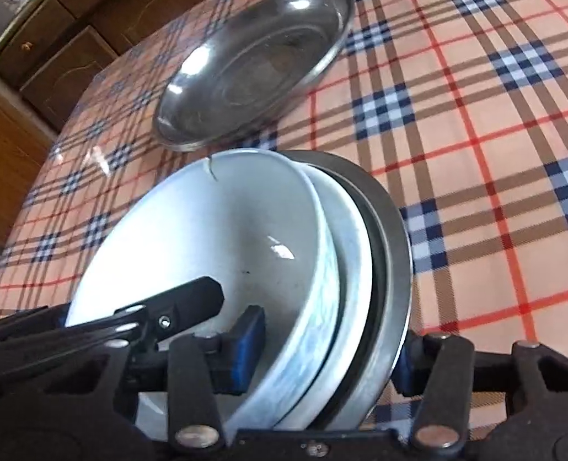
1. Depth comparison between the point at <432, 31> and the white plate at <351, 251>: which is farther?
point at <432, 31>
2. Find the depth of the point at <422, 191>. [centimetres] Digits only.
21.0
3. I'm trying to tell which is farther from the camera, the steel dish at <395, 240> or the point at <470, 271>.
point at <470, 271>
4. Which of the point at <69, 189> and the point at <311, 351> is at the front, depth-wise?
point at <311, 351>
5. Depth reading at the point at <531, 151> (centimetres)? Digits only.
18.5
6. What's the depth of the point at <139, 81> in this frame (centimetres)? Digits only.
55.9
